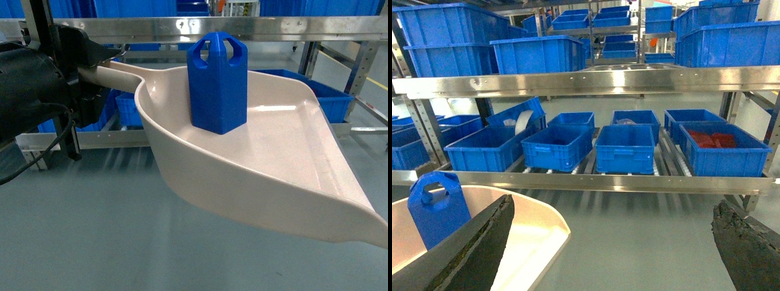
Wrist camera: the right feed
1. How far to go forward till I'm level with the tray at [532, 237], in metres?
0.108m
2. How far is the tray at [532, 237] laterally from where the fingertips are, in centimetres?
7.5cm left
